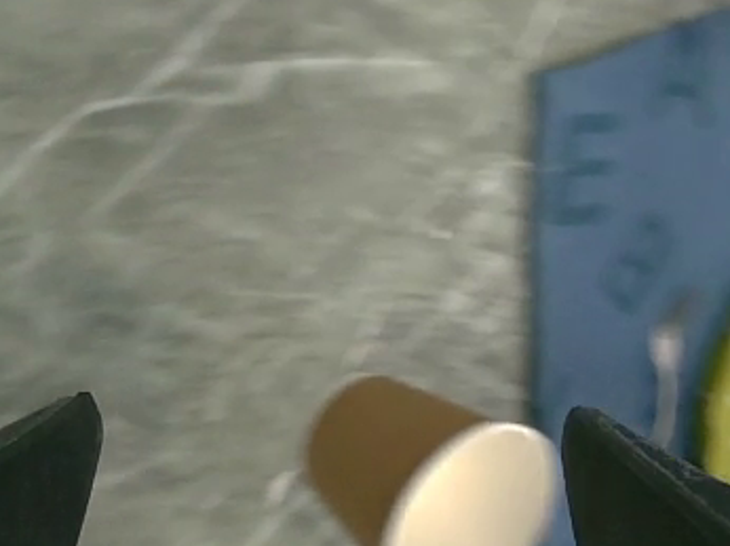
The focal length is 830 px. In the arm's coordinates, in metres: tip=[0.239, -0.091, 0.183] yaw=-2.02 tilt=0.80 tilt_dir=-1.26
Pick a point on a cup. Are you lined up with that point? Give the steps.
Cup: at (442, 490)
Spot straight below the gripper: (32, 210)
Offset right in the picture ≈ 0.108 m
Offset up in the picture ≈ -0.101 m
Picture right, in the arm's axes = (cos(yaw), sin(yaw)) = (cos(-2.02), sin(-2.02)) = (-0.434, -0.901)
Picture up, in the arm's axes = (-sin(yaw), cos(yaw)) = (0.901, -0.434)
Move = offset right × picture right + offset up × picture up = 0.108 × (-0.434, -0.901) + (-0.101) × (0.901, -0.434) = (-0.138, -0.053) m
Goal = tip + move = (0.239, -0.091) + (-0.138, -0.053) = (0.101, -0.144) m
Distance to move = √((-0.138)² + (-0.053)²) = 0.148 m
Lined up (within 0.02 m)? 0.148 ≥ 0.02, so no
